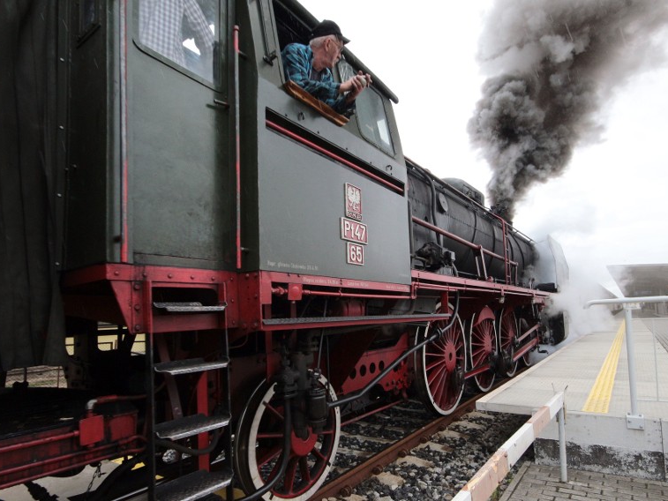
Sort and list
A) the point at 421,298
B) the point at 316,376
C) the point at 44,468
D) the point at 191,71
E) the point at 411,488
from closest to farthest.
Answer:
1. the point at 44,468
2. the point at 191,71
3. the point at 316,376
4. the point at 411,488
5. the point at 421,298

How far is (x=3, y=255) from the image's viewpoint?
196 cm

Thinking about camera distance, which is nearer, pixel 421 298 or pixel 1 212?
pixel 1 212

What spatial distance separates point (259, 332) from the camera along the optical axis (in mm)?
3047

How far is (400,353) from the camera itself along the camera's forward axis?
4.74m

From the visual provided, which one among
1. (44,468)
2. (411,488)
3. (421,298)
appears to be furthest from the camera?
(421,298)

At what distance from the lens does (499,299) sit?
661 centimetres

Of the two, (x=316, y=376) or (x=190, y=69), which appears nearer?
(x=190, y=69)

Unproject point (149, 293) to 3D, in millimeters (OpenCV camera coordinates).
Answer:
(-845, 196, 2013)

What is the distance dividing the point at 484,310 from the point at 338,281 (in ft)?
14.1

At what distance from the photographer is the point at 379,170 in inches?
148

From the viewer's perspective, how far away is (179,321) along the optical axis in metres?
2.19

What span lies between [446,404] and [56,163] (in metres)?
5.04

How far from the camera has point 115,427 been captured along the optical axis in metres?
2.03

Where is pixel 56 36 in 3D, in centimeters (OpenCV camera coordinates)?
(-142, -109, 224)

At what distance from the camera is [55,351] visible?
207cm

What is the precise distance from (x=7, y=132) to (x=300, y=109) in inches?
62.3

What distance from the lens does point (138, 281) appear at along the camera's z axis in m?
2.02

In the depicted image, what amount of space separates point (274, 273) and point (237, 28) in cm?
146

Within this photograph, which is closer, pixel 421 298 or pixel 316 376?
pixel 316 376

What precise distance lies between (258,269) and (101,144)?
38.0 inches

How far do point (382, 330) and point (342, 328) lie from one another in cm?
105

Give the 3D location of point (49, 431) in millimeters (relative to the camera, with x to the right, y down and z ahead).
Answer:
(-1172, 748, 1812)
